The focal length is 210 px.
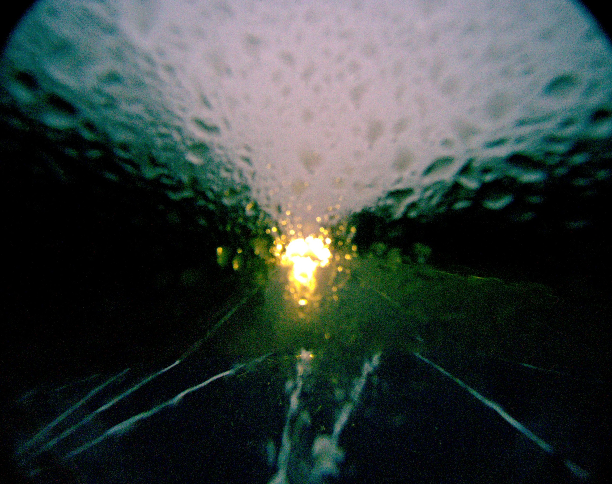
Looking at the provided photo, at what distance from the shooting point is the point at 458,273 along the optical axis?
32.5 feet

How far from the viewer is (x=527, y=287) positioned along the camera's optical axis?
713cm

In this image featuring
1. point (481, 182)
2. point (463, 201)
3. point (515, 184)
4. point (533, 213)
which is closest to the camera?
point (533, 213)

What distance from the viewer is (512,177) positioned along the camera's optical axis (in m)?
12.5

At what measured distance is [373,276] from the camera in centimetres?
1014

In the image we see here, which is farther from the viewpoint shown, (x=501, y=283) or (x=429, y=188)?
(x=429, y=188)

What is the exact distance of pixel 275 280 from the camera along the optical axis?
31.9 ft

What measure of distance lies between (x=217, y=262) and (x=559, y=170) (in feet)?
66.4

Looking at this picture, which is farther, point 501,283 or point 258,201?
point 258,201

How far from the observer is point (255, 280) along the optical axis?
390 inches

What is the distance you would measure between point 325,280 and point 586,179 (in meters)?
11.5

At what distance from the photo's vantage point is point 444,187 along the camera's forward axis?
18842 mm

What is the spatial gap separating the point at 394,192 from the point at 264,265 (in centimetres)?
2053

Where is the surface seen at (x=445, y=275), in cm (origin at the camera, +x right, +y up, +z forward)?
(623, -139, 969)

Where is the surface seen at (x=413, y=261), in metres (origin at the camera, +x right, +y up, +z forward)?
(8.21, -1.32, 16.55)

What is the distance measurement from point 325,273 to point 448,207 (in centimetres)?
1211

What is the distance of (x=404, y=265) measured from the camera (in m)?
13.7

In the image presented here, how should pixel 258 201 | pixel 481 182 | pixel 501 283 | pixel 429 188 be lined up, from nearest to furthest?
pixel 501 283, pixel 481 182, pixel 429 188, pixel 258 201

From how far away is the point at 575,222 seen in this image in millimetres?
10547

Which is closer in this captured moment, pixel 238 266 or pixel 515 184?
pixel 515 184

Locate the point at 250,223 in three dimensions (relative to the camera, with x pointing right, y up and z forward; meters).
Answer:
(-4.57, 1.64, 17.30)

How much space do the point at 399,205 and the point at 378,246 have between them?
6081mm

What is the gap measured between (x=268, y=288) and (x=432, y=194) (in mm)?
18947
